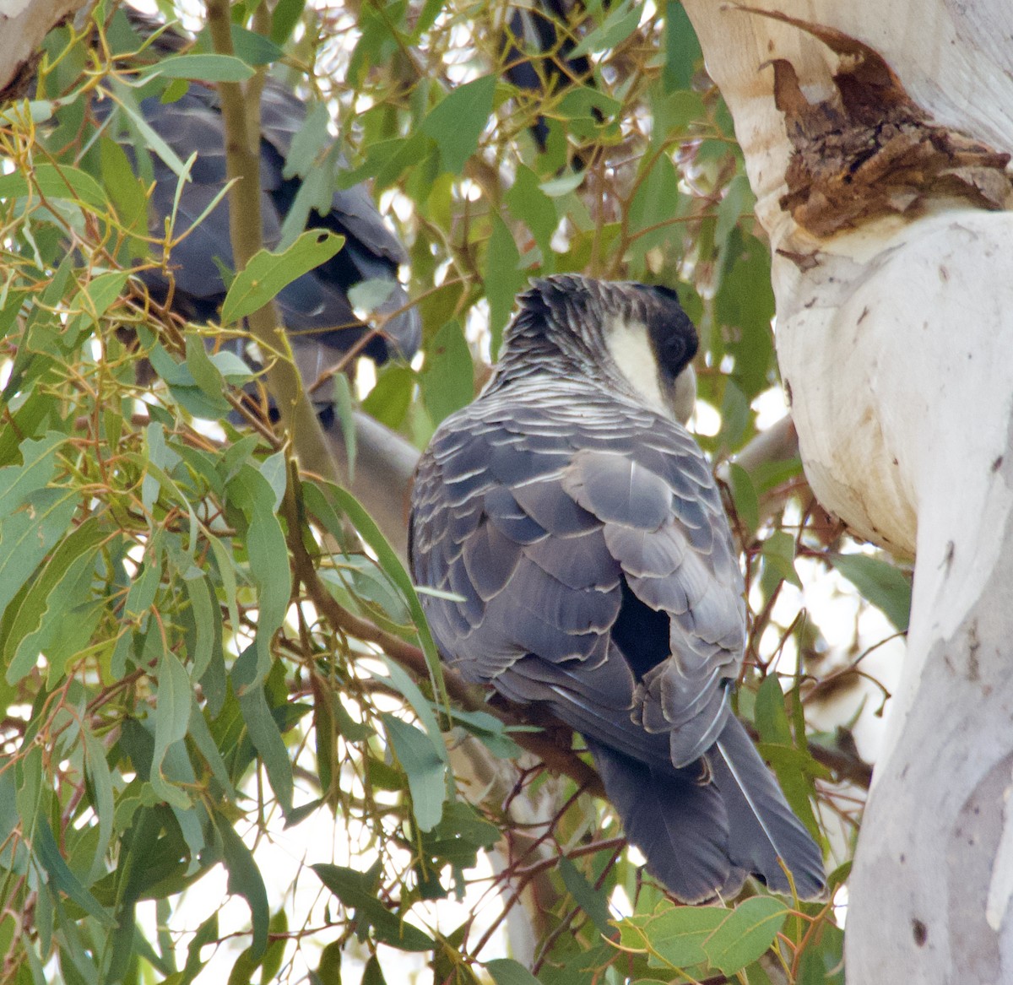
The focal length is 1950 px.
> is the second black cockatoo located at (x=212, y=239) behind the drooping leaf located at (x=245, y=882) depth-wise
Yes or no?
Yes.
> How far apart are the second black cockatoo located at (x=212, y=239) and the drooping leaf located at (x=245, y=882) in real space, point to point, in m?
0.79 m.
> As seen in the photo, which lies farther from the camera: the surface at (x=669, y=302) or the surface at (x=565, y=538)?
The surface at (x=669, y=302).
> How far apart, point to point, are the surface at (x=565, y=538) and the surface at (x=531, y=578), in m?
0.04 m.
